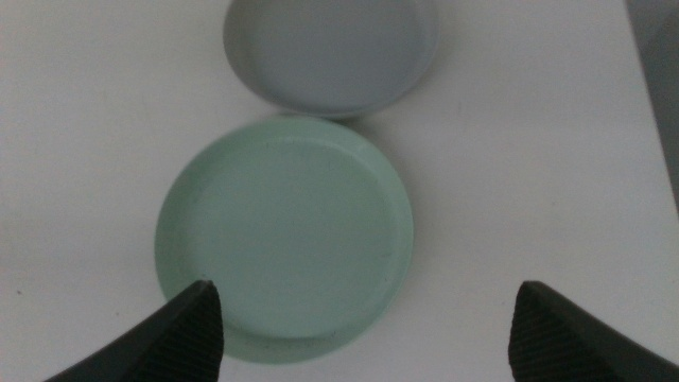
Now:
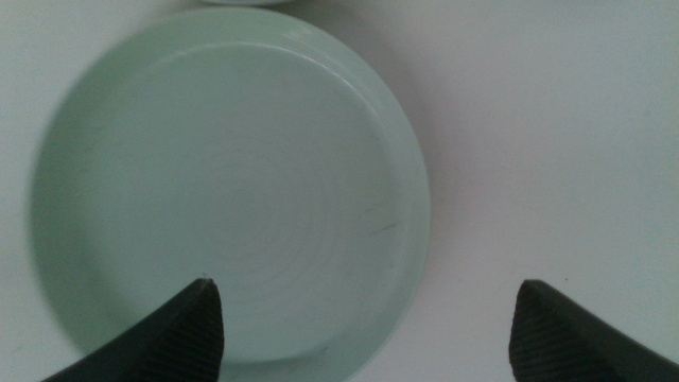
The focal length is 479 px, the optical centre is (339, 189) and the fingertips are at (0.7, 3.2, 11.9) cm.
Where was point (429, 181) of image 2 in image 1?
[414, 229]
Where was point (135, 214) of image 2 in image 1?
[221, 233]
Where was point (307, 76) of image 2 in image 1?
[344, 161]
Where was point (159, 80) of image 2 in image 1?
[251, 155]
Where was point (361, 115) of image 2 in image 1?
[375, 186]
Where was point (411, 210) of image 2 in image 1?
[400, 246]
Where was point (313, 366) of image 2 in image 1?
[324, 343]
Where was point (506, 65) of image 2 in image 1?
[466, 168]
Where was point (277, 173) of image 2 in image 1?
[316, 216]
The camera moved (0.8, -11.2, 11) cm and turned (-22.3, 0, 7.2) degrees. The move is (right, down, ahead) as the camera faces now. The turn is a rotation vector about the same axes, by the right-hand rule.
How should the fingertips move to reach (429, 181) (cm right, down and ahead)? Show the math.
Match in image 1: (414, 229)
Lens distortion: small
Corrected for the turn = (414, 229) rotated by (22.3, 0, -7.2) degrees = (410, 28)
Parallax in y = 28 - 181 = -153 px
Pixels from centre = 28 - 189 = -161 px
Depth = (focal length * move down - pixels from centre * move ahead) / parallax = (479 * (-11.2) - (-161) * 11) / (-153) = (-5364.8 - (-1771)) / (-153) = -3593.8 / (-153) = 23.5 cm
Right of the camera = (x - centre x) * depth / focal length = (429 - 339) * 23.5 / 479 = 4.4 cm
Down from the camera = (y - centre y) * depth / focal length = (181 - 189) * 23.5 / 479 = -0.4 cm
Offset = (right, down, depth) - fingertips = (4.4, -0.4, 23.5) - (0.7, 3.2, 11.9) = (3.7, -3.6, 11.6) cm
Would closing now pinch that exact spot? no
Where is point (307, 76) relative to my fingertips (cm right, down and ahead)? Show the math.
Match in image 1: (344, 161)
Lens distortion: small
Corrected for the turn = (344, 161) rotated by (22.3, 0, -7.2) degrees = (328, -41)
Parallax in y = -41 - 76 = -117 px
Pixels from centre = -41 - 189 = -230 px
Depth = (focal length * move down - pixels from centre * move ahead) / parallax = (479 * (-11.2) - (-230) * 11) / (-117) = (-5364.8 - (-2530)) / (-117) = -2834.8 / (-117) = 24.2 cm
Right of the camera = (x - centre x) * depth / focal length = (307 - 339) * 24.2 / 479 = -1.6 cm
Down from the camera = (y - centre y) * depth / focal length = (76 - 189) * 24.2 / 479 = -5.7 cm
Offset = (right, down, depth) - fingertips = (-1.6, -5.7, 24.2) - (0.7, 3.2, 11.9) = (-2.3, -8.9, 12.3) cm
Would closing now pinch that exact spot? no
